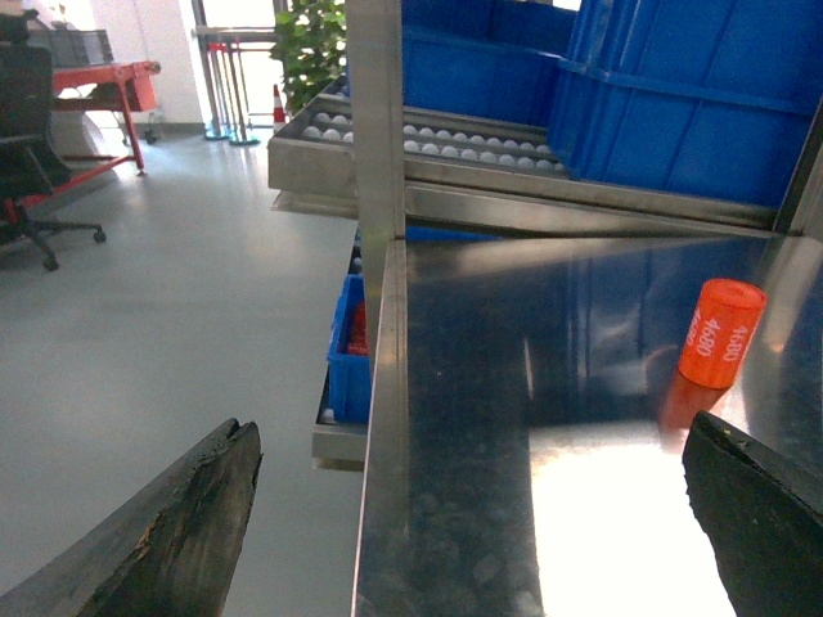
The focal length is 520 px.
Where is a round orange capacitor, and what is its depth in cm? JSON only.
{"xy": [729, 305], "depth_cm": 40.1}
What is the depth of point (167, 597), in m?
0.07
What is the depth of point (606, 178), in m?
0.81
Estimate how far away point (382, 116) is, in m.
0.65
